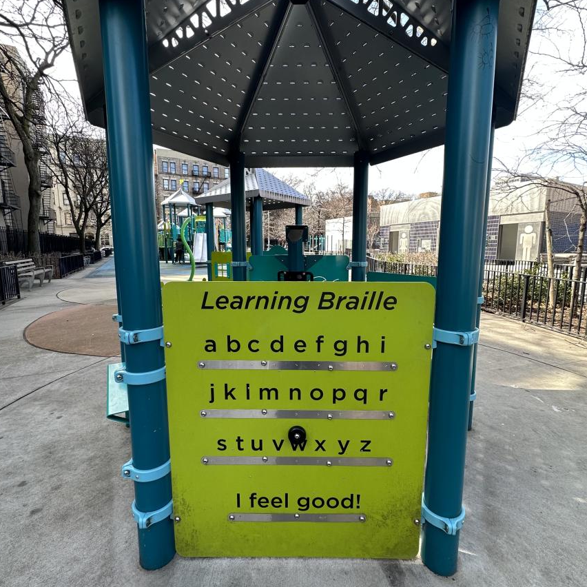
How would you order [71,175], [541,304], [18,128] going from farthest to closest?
[71,175] > [18,128] > [541,304]

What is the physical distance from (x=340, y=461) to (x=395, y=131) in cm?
347

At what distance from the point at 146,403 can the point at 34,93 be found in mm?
19892

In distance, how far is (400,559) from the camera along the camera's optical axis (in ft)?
6.30

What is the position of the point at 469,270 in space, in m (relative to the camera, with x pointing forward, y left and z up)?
(1.66, -0.80, 0.10)

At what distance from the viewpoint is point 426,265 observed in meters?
11.4

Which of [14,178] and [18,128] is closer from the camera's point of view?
[18,128]

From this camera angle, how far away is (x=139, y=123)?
161 centimetres

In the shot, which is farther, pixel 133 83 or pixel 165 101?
pixel 165 101

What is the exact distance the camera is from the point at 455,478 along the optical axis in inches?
71.0

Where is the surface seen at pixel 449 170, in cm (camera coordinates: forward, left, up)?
(166, -71, 56)

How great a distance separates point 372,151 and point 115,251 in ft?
12.1

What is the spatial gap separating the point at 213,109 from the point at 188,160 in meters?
64.4

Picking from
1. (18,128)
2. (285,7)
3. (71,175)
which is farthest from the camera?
(71,175)

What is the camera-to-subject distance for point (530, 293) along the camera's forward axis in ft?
29.5

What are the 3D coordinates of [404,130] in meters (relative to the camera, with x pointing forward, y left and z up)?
(3.89, -1.18, 1.72)

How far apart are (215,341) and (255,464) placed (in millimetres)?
667

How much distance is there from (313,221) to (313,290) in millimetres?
38831

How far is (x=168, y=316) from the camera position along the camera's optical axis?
170 cm

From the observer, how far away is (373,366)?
175cm

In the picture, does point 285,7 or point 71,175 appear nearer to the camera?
point 285,7

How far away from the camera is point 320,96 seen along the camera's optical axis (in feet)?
12.8

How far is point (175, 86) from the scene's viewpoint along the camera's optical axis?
10.7 ft
